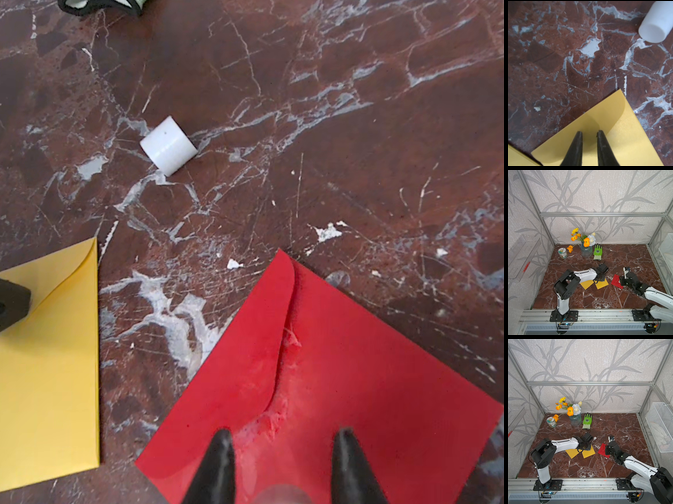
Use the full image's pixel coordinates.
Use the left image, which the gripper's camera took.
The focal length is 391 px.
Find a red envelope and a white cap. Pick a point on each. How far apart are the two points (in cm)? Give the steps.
Red envelope: at (370, 383), depth ≈ 16.2 cm
White cap: at (170, 146), depth ≈ 21.2 cm
Offset across the image ≈ 14.0 cm
Depth offset = 21.2 − 16.2 = 5.0 cm
Straight-line distance = √(offset across the image² + depth offset²) = √(14.0² + 5.0²) = 14.9 cm
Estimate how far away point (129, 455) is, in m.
0.178
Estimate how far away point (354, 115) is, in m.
0.213
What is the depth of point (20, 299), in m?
0.208
